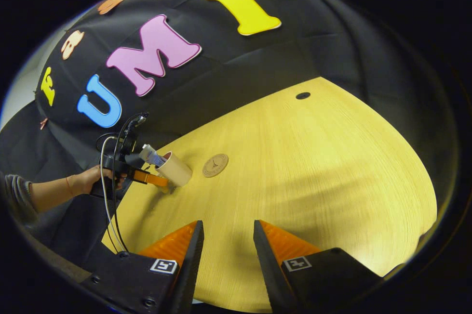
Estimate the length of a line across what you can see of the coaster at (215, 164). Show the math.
Actual size ≈ 8.9 cm
Edges: (203, 174), (228, 156)
Apparent size = √((228 - 203)² + (174 - 156)²) = 31 px
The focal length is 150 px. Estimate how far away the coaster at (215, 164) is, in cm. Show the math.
Depth = focal length × actual size / apparent size = 150 × 8.9 / 31 = 43.1 cm
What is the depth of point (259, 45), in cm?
42.7
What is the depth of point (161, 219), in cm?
39.3
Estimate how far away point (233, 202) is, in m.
0.294
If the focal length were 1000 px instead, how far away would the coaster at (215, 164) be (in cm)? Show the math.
Depth = focal length × actual size / apparent size = 1000 × 8.9 / 31 = 287.1 cm
